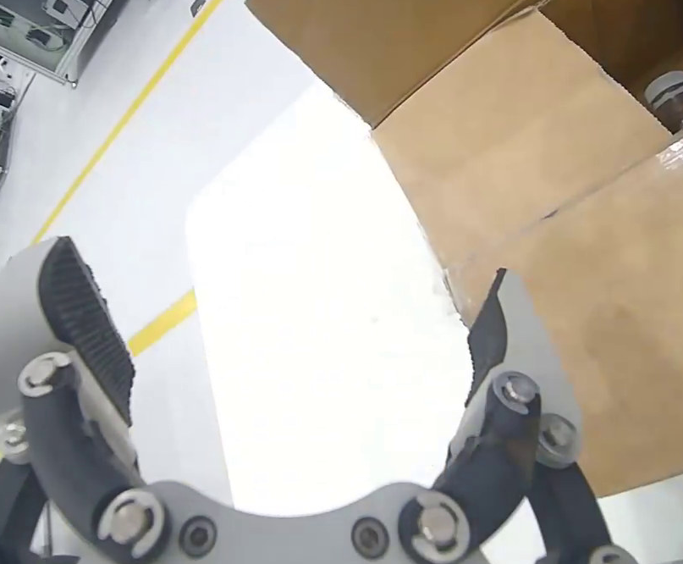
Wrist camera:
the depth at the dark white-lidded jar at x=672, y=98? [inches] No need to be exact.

Approximately 12 in.

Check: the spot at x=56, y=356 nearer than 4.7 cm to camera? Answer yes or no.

no

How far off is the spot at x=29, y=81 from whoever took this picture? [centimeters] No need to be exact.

It's roughly 381 cm from the lens.

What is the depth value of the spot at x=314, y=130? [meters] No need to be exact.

Looks like 0.54 m.

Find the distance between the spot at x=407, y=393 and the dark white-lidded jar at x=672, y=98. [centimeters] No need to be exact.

Somewhere around 32 cm.

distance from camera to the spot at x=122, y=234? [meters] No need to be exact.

Looks like 2.01 m.

